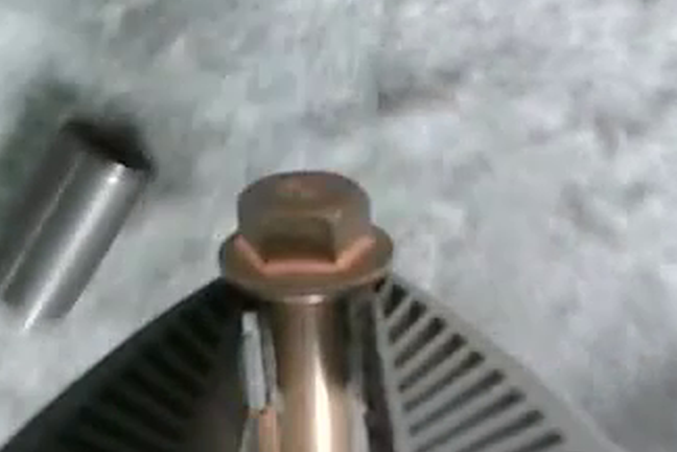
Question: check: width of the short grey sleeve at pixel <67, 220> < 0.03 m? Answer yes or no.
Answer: yes

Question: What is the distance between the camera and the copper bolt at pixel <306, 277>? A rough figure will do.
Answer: 12 cm

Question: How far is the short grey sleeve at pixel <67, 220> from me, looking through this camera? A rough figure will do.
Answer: 16 cm

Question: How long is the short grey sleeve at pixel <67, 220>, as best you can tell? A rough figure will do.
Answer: 4 cm

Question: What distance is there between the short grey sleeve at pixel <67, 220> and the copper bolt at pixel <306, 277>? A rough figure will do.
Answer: 6 cm

